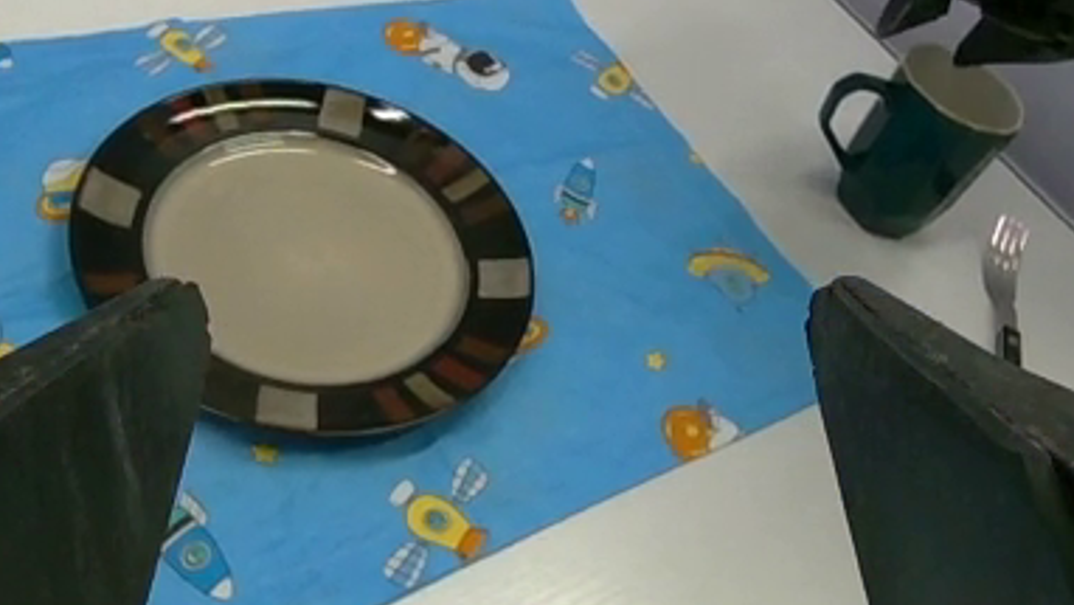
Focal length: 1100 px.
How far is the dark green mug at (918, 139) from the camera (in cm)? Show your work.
True span ≈ 10.1 cm
Endpoints: (853, 74), (966, 187)
Span in the image = √((966 - 853)² + (187 - 74)²) = 160 px
Distance from the camera = focal length × true span / span in the image = 1100 × 10.1 / 160 = 69.4 cm
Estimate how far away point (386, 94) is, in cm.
65.9
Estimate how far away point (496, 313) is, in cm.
54.4
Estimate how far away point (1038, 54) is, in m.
0.617
